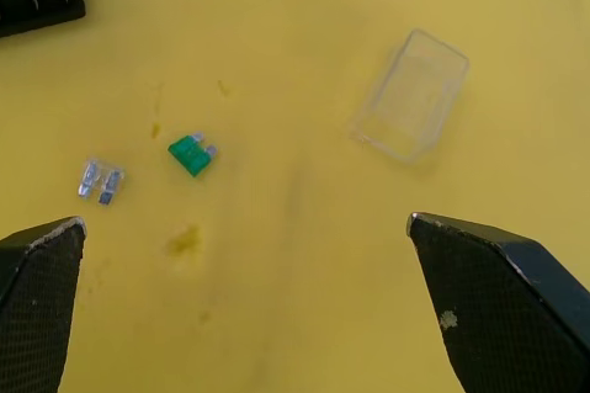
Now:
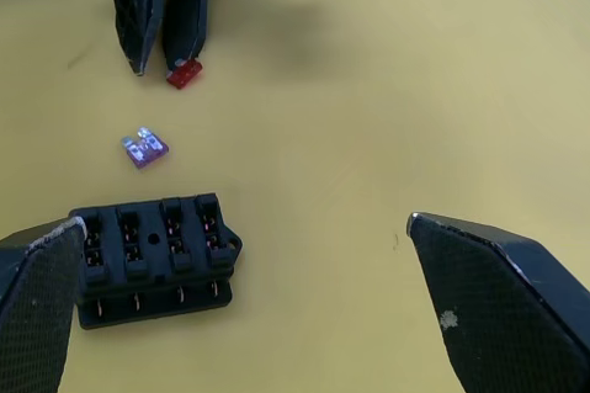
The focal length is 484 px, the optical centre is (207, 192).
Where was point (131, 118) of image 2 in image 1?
out of view
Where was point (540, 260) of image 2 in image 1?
on the gripper
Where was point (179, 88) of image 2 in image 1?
out of view
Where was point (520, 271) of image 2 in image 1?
on the gripper
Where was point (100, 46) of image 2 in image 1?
out of view
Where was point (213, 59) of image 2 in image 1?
out of view
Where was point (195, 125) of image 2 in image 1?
out of view
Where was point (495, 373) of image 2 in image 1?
on the gripper
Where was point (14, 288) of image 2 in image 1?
on the gripper
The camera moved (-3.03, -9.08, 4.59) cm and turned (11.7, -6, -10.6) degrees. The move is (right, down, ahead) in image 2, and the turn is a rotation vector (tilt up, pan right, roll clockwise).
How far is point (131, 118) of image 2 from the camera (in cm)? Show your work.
In image 1: out of view, so can't triangulate
Estimated depth ≈ 24.9 cm
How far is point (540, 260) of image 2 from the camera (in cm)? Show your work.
In image 1: it moves with the camera, so can't triangulate
Estimated depth ≈ 7.3 cm
